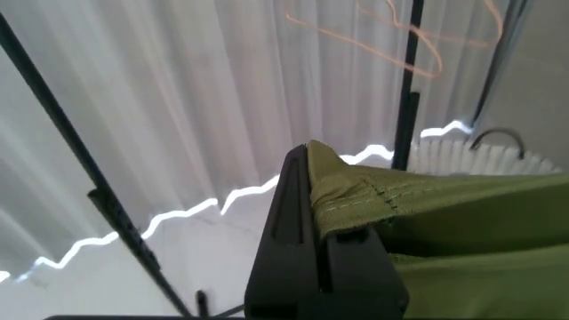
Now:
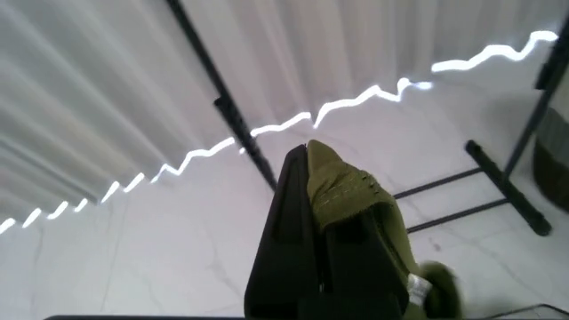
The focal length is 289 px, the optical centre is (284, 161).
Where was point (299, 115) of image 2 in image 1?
[206, 201]
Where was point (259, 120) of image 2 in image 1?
[163, 205]
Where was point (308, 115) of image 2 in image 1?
[215, 201]
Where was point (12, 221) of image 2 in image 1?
out of view
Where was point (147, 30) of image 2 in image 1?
[40, 111]
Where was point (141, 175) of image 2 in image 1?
[5, 273]
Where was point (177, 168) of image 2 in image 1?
[57, 261]
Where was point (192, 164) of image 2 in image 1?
[78, 256]
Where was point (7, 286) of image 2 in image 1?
out of view
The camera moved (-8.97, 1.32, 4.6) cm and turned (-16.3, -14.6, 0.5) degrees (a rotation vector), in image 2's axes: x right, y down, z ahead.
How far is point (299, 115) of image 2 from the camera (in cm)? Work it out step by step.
Match in image 1: (206, 201)
Lens distortion: small
Without the rotation = (206, 201) rotated by (16.3, 14.6, -0.5) degrees = (282, 118)
Disparity in x = 282 - 299 = -17 px
Pixels from centre = 282 - 284 = -2 px
Depth = (focal length · move right - pixels from centre · move ahead) / disparity = (289 · (-8.97) - (-2) · 4.6) / (-17) = (-2592.33 - (-9.2)) / (-17) = -2583.13 / (-17) = 151.9 cm
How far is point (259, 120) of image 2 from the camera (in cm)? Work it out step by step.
Match in image 1: (163, 205)
Lens distortion: small
Without the rotation = (163, 205) rotated by (16.3, 14.6, -0.5) degrees = (243, 122)
Disparity in x = 243 - 259 = -16 px
Pixels from centre = 243 - 284 = -41 px
Depth = (focal length · move right - pixels from centre · move ahead) / disparity = (289 · (-8.97) - (-41) · 4.6) / (-16) = (-2592.33 - (-188.6)) / (-16) = -2403.73 / (-16) = 150.2 cm
